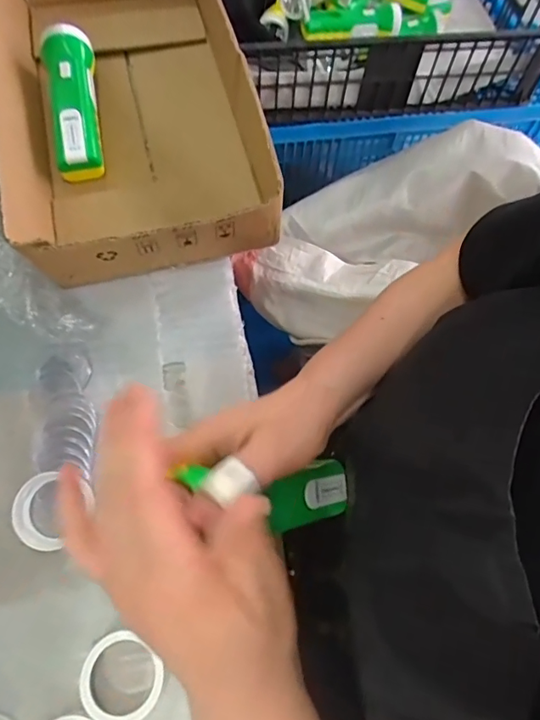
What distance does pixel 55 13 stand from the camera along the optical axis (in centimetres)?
57.6

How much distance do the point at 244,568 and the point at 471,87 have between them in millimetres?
933

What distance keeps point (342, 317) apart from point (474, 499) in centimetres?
49.8

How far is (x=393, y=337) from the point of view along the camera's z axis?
0.344 meters

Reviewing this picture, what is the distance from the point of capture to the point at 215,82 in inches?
22.00

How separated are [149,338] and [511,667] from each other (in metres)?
0.338

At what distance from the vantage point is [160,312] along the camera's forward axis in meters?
0.428

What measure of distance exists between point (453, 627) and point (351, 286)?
52.6cm

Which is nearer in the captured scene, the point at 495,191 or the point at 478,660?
the point at 478,660

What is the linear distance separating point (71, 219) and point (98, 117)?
0.434 feet

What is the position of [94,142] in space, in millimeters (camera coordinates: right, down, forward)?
(-171, -213, 470)

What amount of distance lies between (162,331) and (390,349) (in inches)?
7.72

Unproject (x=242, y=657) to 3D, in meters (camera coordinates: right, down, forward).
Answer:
(-0.011, 0.122, 0.199)

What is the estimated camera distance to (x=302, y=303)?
0.689 metres

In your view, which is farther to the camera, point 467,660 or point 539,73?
point 539,73

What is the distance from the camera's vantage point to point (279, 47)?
2.295 ft

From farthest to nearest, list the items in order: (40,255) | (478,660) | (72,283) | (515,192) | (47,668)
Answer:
(515,192)
(72,283)
(40,255)
(47,668)
(478,660)

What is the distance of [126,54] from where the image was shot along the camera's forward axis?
553 millimetres

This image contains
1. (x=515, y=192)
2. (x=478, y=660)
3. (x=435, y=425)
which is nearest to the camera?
(x=478, y=660)

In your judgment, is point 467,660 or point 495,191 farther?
point 495,191

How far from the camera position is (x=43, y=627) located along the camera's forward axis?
33.3 cm

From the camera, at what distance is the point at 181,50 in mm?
557

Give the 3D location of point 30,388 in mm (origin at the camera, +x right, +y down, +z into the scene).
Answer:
(-195, 23, 396)
